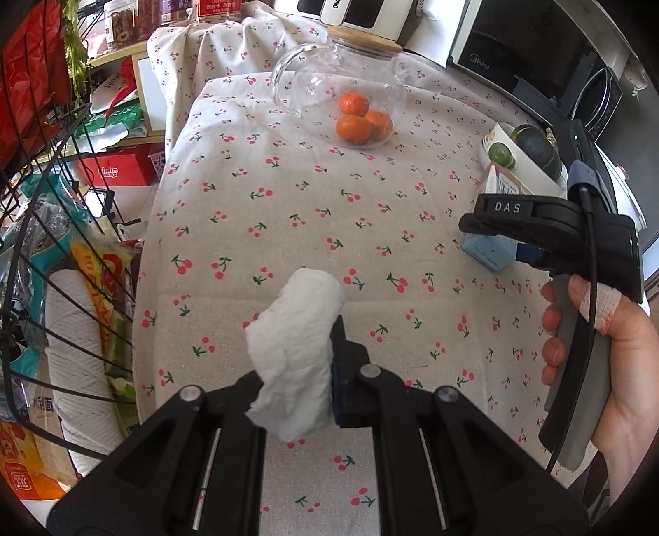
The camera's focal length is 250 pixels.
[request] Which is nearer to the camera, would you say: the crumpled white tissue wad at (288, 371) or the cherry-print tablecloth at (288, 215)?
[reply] crumpled white tissue wad
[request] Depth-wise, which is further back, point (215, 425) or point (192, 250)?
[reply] point (192, 250)
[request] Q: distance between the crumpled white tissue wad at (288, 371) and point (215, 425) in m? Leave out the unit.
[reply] 0.031
